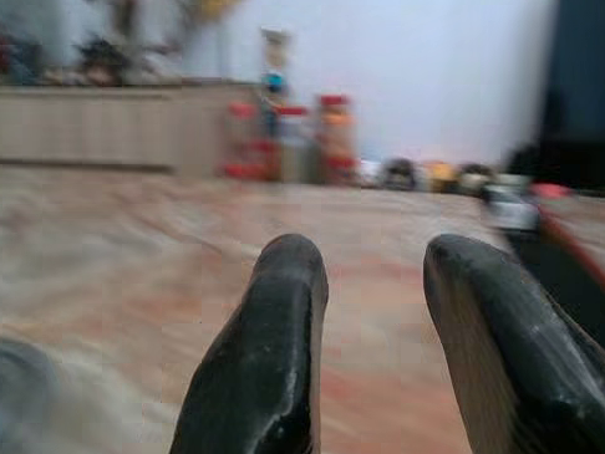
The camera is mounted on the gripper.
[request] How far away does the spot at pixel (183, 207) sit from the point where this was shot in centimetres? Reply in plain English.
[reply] It's 80.6 cm away.
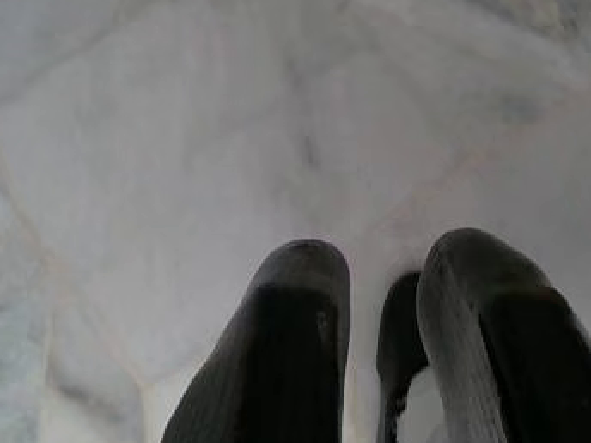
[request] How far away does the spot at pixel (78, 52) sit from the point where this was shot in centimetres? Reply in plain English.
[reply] It's 71.2 cm away.
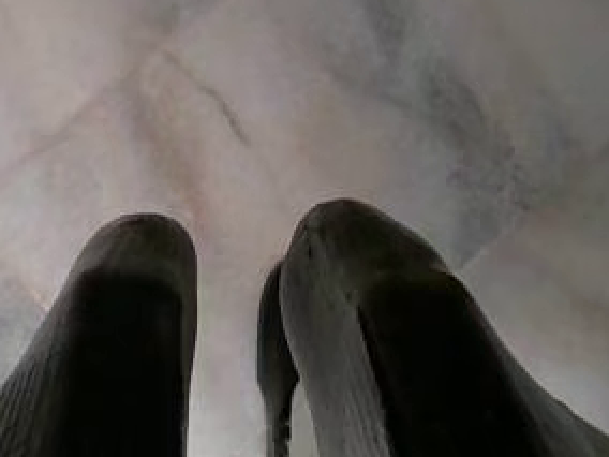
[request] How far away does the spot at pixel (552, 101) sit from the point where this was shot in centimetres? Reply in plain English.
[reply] It's 71.7 cm away.
